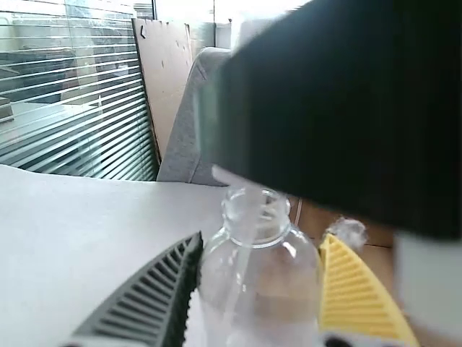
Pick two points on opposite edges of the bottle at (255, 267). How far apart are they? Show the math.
Real size ≈ 3.8 cm
Opposite edges: (200, 267), (320, 267)
Apparent size = 320 - 200 = 120 px
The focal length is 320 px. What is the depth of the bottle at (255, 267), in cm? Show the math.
Distance from the camera = focal length * real size / apparent size = 320 * 3.8 / 120 = 10.1 cm
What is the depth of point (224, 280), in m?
0.099
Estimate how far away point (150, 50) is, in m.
1.047
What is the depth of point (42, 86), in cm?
73.0
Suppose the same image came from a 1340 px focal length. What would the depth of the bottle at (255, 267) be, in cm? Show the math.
Distance from the camera = focal length * real size / apparent size = 1340 * 3.8 / 120 = 42.4 cm
